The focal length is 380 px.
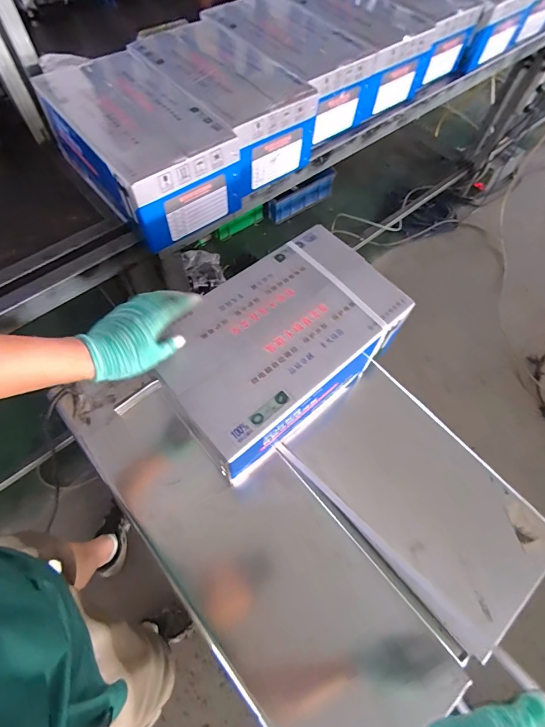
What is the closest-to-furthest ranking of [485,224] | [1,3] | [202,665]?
[1,3] → [202,665] → [485,224]

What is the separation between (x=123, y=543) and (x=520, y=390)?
1.592m

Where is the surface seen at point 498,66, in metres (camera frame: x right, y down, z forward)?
(0.730, -0.958, 1.209)

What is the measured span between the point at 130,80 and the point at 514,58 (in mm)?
1270

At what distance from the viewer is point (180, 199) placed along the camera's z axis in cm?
71.7

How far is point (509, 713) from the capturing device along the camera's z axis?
37.0 cm

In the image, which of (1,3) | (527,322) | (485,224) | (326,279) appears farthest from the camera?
(485,224)

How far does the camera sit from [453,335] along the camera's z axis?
1.694 metres

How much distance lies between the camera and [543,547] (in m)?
0.609

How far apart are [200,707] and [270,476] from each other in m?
0.883

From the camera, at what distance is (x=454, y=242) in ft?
5.987

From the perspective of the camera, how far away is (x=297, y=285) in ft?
2.004

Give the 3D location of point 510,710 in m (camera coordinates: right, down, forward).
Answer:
(0.238, 0.346, 0.375)

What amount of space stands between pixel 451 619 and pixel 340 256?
589mm

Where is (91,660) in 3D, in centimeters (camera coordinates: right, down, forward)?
(-22.3, 36.6, 46.2)

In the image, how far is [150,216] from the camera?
700 millimetres

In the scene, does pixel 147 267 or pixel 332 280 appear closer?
pixel 332 280

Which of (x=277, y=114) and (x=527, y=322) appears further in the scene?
(x=527, y=322)

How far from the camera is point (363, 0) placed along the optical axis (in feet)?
4.598

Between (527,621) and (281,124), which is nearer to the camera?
(281,124)

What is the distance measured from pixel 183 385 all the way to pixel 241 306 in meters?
0.156

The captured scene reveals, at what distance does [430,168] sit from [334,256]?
1745mm

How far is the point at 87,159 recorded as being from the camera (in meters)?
0.765
